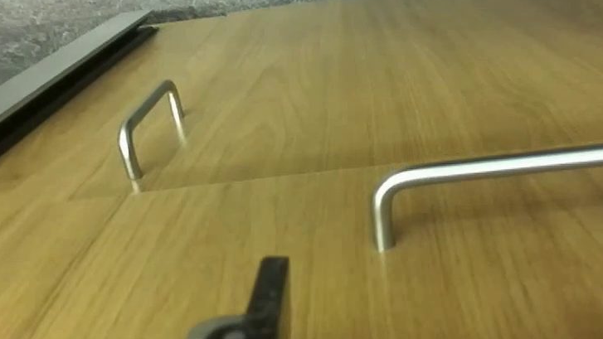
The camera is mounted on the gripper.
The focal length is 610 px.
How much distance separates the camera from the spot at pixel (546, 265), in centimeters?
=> 21.2 centimeters
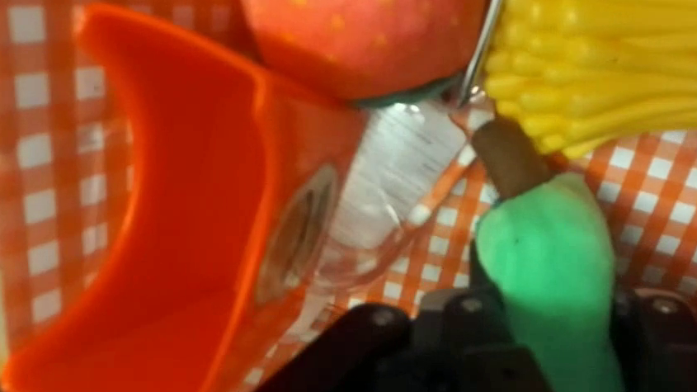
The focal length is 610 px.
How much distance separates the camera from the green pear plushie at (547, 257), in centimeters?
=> 13.1 centimeters
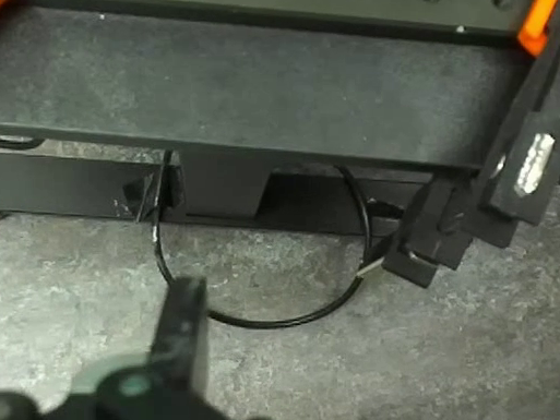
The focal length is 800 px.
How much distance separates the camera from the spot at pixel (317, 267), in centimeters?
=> 102.2 centimeters
